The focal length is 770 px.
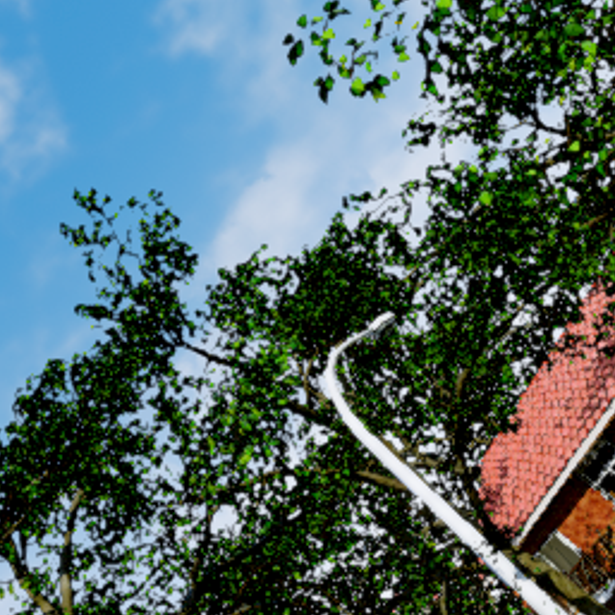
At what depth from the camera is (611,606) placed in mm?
31544

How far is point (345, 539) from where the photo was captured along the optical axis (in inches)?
553

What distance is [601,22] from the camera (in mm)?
5750

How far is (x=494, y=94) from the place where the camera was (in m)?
17.9

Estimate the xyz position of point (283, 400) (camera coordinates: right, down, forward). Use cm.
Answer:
(-44, 118, 1115)

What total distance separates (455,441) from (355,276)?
4676mm

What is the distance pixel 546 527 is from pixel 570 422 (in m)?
4.30

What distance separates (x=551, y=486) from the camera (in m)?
30.7

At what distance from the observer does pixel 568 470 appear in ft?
98.4

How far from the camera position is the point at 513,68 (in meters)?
16.6

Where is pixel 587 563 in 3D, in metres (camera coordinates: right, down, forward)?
(8.18, 7.45, 27.97)

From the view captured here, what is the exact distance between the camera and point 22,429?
1447 centimetres

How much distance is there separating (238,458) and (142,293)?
5890 millimetres

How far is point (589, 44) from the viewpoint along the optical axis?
226 inches

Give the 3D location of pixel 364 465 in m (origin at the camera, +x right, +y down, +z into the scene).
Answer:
(1.35, 4.29, 24.35)
